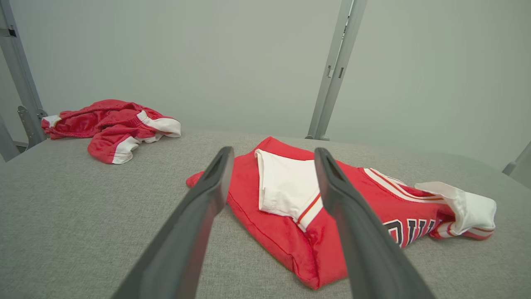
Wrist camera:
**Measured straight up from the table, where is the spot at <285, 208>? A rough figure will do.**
Relative to the table, the height of the spot at <285, 208> is 2 centimeters.

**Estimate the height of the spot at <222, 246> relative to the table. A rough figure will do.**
The spot at <222, 246> is 0 centimeters above the table.

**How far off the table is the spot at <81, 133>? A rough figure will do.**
Relative to the table, the height of the spot at <81, 133> is 0 centimeters.

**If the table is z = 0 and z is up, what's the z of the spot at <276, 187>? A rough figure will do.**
Measured up from the table, the spot at <276, 187> is at 3 centimeters.

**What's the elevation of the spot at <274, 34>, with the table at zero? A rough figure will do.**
The spot at <274, 34> is 19 centimeters above the table.

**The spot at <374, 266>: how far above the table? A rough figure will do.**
Relative to the table, the height of the spot at <374, 266> is 15 centimeters.

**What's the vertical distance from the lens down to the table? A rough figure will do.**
The lens's height over the table is 20 centimeters.

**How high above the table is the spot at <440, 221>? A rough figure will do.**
Relative to the table, the height of the spot at <440, 221> is 3 centimeters.

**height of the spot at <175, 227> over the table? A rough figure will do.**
Measured up from the table, the spot at <175, 227> is at 15 centimeters.

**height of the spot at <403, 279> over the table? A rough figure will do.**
Relative to the table, the height of the spot at <403, 279> is 15 centimeters.

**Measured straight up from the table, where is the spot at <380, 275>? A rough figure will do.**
Relative to the table, the height of the spot at <380, 275> is 15 centimeters.

